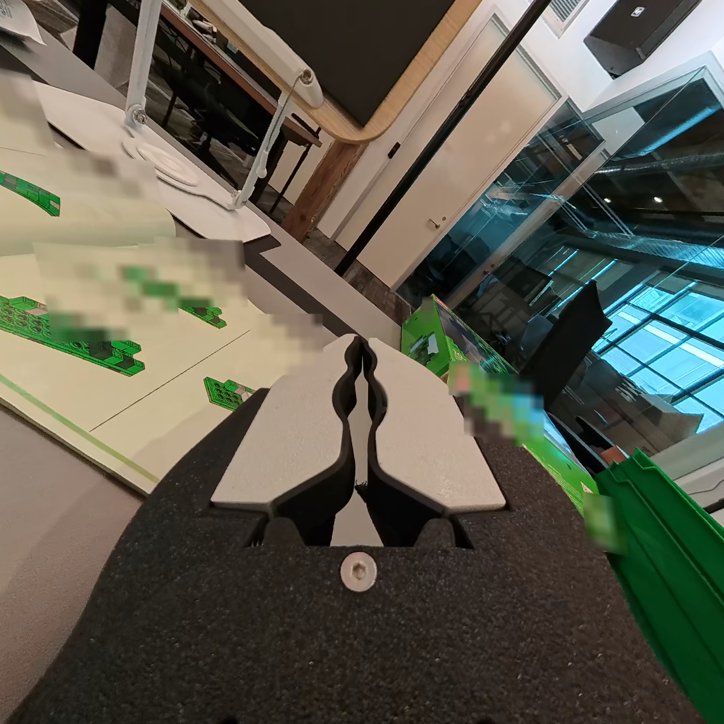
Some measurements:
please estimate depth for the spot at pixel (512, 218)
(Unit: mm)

Depth: 3462 millimetres.

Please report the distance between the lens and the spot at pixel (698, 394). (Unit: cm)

The camera is 365.3 centimetres from the spot at pixel (698, 394).

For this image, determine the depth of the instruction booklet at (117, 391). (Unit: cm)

It's 14.5 centimetres away.

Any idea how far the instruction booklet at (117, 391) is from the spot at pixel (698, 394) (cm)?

Straight line: 546.1 centimetres.

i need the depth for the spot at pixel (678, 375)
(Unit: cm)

396.8 centimetres.

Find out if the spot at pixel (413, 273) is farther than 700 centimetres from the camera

no

